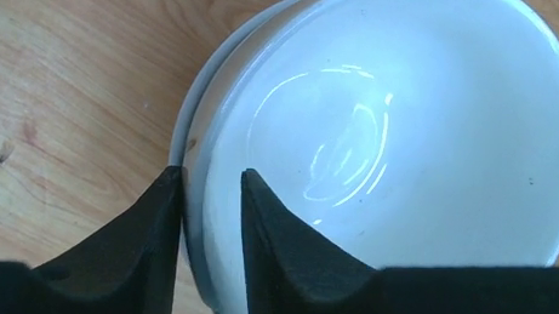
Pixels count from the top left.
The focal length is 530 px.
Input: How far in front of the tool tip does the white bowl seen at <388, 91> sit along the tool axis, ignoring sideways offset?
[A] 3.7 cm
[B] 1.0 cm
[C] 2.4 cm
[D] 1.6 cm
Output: [A] 3.7 cm
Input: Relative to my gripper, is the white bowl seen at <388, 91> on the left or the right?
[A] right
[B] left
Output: [A] right
